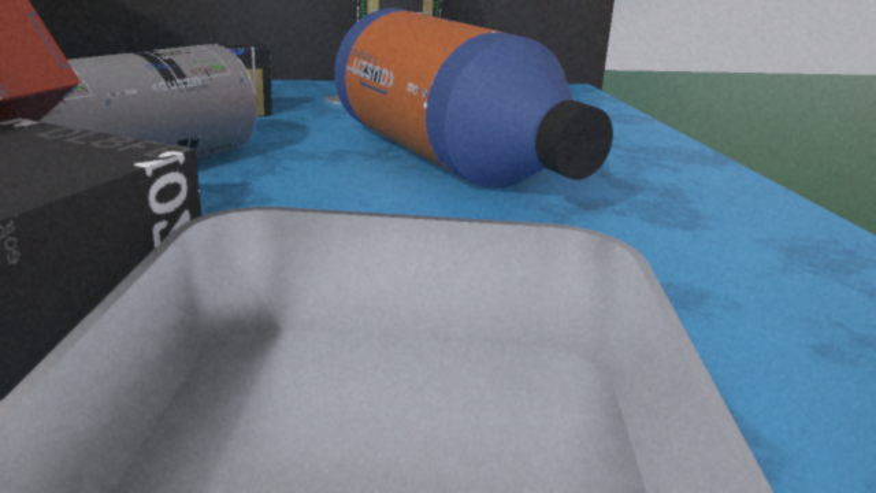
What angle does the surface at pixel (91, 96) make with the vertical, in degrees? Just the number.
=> 37
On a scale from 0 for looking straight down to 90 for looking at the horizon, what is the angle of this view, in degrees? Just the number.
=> 66
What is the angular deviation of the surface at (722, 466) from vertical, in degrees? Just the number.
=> 0
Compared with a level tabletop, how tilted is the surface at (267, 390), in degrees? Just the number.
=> 0
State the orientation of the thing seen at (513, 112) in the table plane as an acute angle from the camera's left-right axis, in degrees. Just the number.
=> 58
